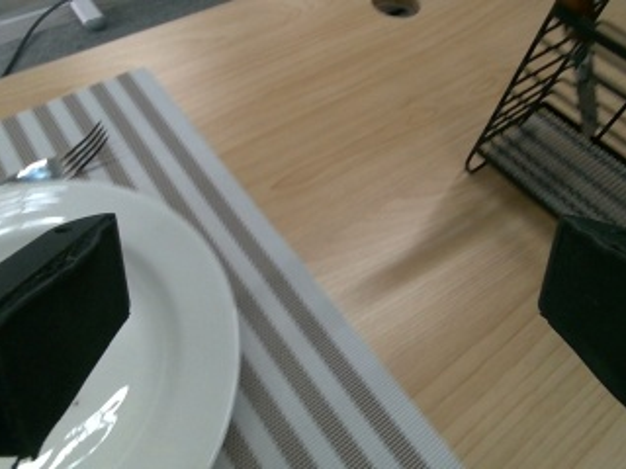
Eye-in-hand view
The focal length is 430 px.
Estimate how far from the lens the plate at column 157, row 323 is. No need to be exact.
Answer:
0.23 meters.
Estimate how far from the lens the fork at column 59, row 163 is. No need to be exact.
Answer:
0.30 meters.
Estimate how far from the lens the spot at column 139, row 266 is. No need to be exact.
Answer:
0.23 meters.
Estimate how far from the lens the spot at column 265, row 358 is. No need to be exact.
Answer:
0.24 meters.
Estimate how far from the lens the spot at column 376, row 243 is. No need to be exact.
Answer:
0.28 meters.
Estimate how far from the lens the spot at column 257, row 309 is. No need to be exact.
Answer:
0.25 meters.
